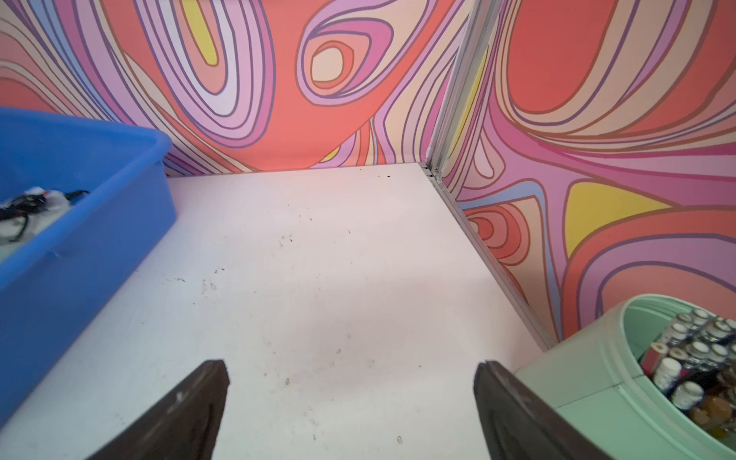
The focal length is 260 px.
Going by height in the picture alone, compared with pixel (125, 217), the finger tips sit lower.
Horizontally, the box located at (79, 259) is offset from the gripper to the left.
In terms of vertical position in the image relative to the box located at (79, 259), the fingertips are further down.
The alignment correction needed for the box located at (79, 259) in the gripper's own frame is 11.5 in to the left and 2.3 in down.
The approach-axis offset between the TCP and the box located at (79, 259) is 6.4 in.
